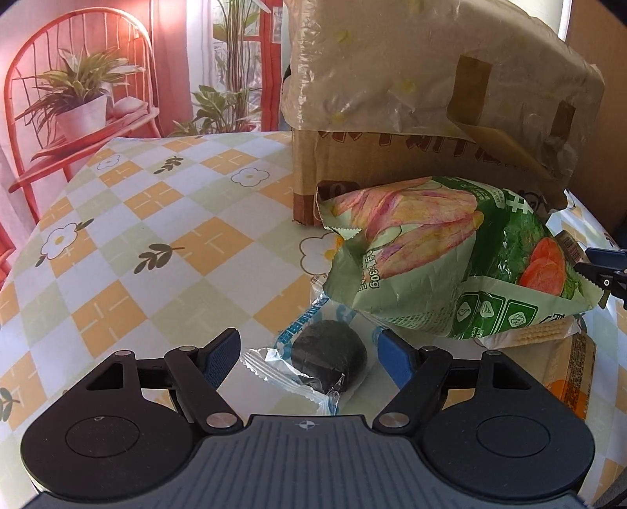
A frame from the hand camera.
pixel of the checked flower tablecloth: x=137, y=234
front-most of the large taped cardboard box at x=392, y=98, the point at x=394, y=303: The point at x=394, y=303
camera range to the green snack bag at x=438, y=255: 0.11 m
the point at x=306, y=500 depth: 0.04 m
